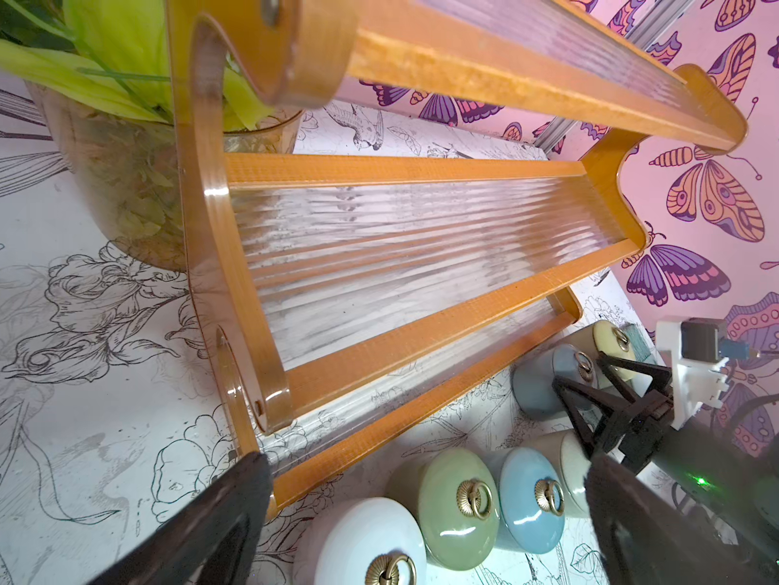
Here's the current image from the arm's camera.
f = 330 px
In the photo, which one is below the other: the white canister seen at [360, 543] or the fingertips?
the white canister seen at [360, 543]
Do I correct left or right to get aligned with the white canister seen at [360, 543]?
left
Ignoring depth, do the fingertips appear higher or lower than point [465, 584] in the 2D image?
higher
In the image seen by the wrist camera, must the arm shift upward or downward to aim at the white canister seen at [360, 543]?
down
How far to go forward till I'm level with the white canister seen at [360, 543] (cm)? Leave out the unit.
5.3
